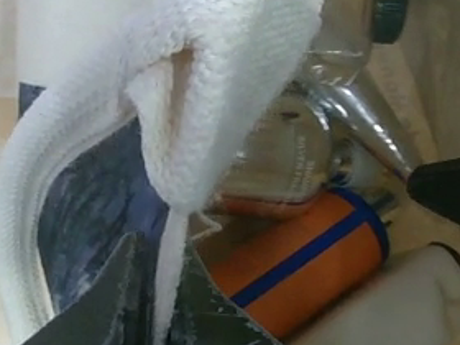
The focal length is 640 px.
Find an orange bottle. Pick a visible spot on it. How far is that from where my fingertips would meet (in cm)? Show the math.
Where the fingertips would meet: pixel (157, 253), depth ~ 14.9 cm
Orange bottle: pixel (299, 266), depth ~ 34.5 cm
Ahead = object depth - fingertip depth = 34.5 - 14.9 = 19.6 cm
Right of the fingertips ~ 7.8 cm
Down from the fingertips ~ 3.3 cm
Straight-line distance = sqrt(ahead**2 + right**2 + down**2) = sqrt(19.6**2 + 7.8**2 + 3.3**2) = 21.4 cm
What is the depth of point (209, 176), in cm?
11.2
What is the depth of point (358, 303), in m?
0.35
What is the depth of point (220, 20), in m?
0.10
